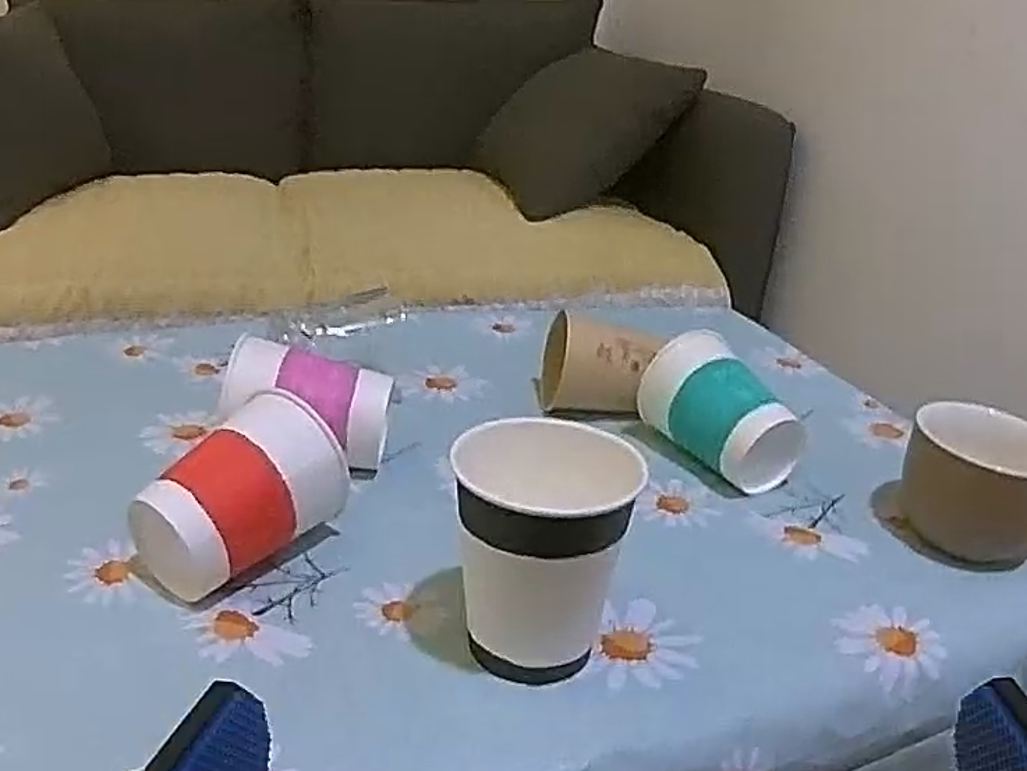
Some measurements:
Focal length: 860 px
**In a left-right flipped copy of this picture, which side would the brown cup at x=988, y=477 be on relative to the teal-sleeved cup at x=701, y=395, right or left?**
left

**If the camera pans left, does the teal-sleeved cup at x=701, y=395 leave the frame later or earlier than whatever is at the centre right now?**
earlier

**For a person facing the camera, which one is on their right, the brown cup at x=988, y=477 or the red-sleeved cup at x=268, y=477?**
the red-sleeved cup

**A crop window starts centred on the image; to move it farther from the red-sleeved cup at x=268, y=477, should it slide right or left?**
right

